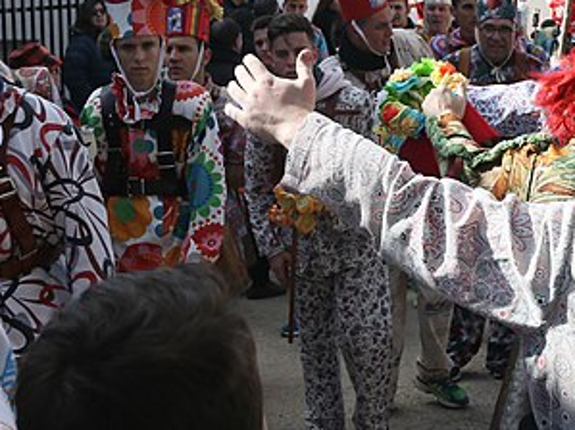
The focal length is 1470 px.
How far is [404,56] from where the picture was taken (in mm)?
9536

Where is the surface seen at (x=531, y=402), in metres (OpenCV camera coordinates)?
(0.49, 0.38, 2.94)

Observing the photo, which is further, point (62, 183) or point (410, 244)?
point (62, 183)

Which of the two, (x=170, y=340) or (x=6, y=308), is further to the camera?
(x=6, y=308)

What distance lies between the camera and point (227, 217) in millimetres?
9682

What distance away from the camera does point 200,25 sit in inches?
282

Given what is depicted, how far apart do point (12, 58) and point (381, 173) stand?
6.58 m

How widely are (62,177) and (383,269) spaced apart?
2.95 m

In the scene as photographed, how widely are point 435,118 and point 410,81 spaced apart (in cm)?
37

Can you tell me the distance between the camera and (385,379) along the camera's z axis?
7044 mm

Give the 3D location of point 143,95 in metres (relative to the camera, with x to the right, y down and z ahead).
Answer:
(-0.60, -0.50, 6.14)

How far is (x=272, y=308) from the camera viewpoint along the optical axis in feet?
33.3

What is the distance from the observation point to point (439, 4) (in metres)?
11.4

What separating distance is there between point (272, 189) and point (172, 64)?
78 cm

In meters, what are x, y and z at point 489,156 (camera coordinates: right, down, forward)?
(0.69, -0.20, 5.02)

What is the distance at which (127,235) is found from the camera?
236 inches

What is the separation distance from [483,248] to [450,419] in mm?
4886

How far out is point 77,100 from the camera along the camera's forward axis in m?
11.0

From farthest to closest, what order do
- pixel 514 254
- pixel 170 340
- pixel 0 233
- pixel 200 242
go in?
pixel 200 242, pixel 0 233, pixel 514 254, pixel 170 340

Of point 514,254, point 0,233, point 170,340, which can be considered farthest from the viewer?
point 0,233

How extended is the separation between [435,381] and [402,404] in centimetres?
22

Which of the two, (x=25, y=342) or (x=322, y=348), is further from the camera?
(x=322, y=348)

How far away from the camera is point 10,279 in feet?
14.4
